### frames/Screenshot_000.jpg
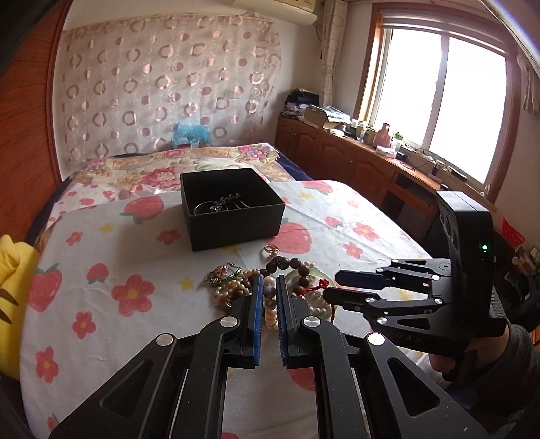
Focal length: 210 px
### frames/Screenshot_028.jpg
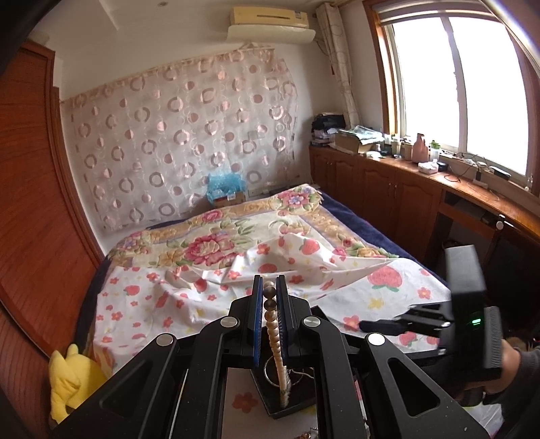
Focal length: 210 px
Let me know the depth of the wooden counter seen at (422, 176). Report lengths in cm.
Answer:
102.5
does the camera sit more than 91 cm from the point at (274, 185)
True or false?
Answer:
true
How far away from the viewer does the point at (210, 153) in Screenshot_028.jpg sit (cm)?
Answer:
184.0
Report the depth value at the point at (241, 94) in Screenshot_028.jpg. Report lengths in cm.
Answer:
164.8
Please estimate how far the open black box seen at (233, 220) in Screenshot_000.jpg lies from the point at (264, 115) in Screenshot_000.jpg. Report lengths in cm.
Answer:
218.8
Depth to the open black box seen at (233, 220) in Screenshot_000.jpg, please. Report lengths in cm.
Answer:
25.3
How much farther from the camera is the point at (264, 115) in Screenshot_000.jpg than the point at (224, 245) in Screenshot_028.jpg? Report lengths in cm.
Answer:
98.6
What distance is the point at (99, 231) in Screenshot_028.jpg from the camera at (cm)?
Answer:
162.8
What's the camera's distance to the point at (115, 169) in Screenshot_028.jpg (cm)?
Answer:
149.4
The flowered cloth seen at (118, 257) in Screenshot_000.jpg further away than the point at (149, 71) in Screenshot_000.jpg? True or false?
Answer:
false
